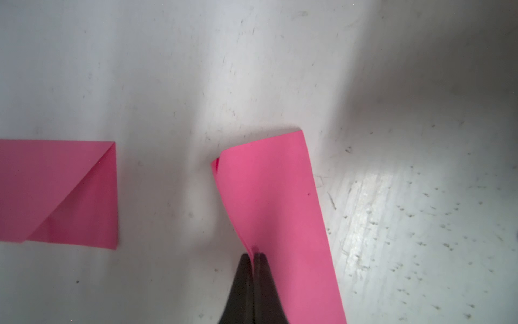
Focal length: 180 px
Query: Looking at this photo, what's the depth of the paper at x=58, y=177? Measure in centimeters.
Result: The estimated depth of the paper at x=58, y=177 from the camera is 13.6 centimeters.
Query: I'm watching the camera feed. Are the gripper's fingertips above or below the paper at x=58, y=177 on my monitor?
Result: In the shot, the gripper's fingertips are below the paper at x=58, y=177.
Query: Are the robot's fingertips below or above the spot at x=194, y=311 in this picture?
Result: The robot's fingertips appear above the spot at x=194, y=311 in the picture.
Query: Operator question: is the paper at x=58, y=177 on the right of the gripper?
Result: no
